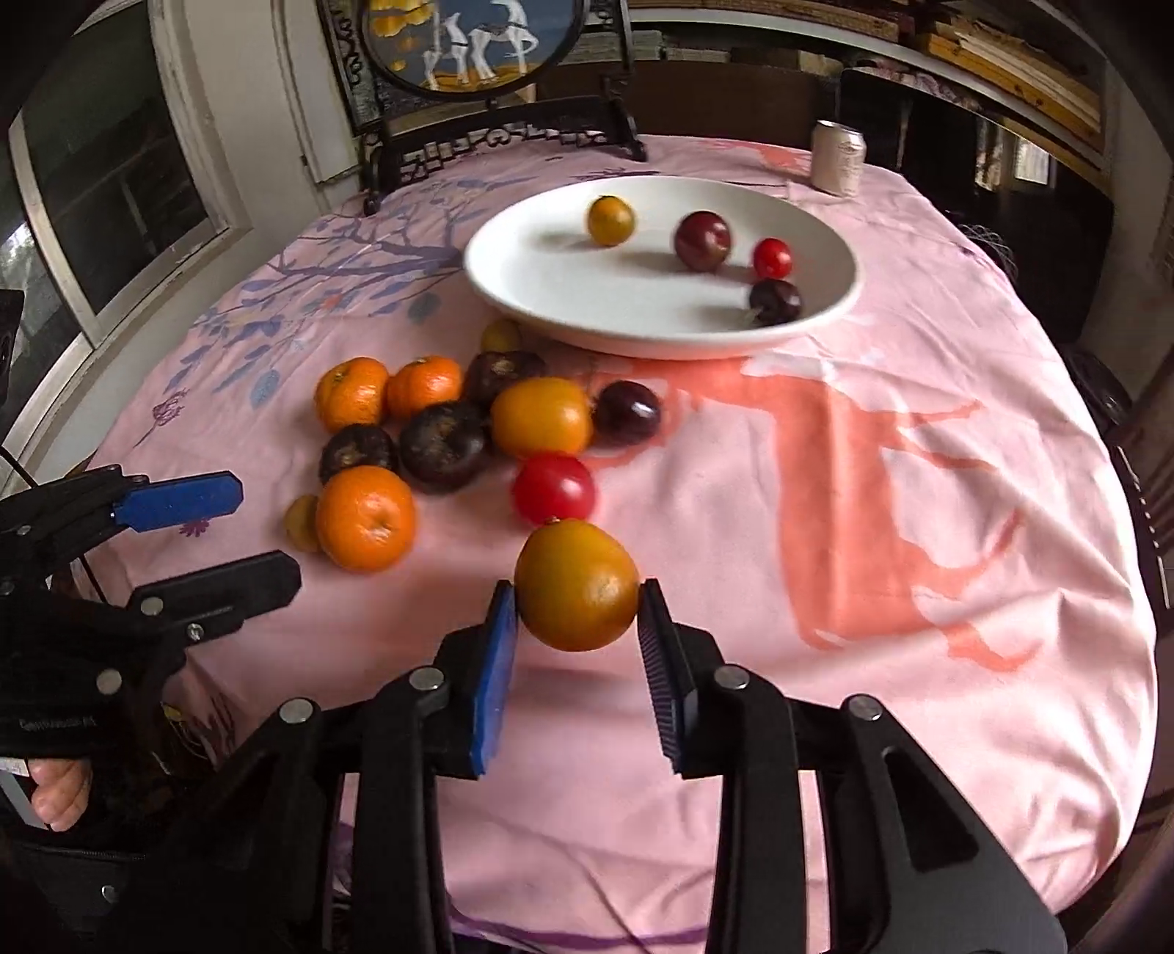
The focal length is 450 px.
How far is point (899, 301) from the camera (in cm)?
24.2
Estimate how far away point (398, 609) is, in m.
0.155
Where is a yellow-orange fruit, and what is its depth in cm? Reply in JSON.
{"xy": [577, 595], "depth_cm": 11.0}
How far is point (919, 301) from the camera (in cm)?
24.2
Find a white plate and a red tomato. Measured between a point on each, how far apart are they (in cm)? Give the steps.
White plate: pixel (557, 293), depth ~ 26.3 cm
Red tomato: pixel (552, 487), depth ~ 15.5 cm
Difference in the image plane ~ 11.8 cm
Depth difference = 26.3 - 15.5 = 10.8 cm
Distance = sqrt(difference in the image plane**2 + depth difference**2) = sqrt(11.8**2 + 10.8**2) = 16.0 cm
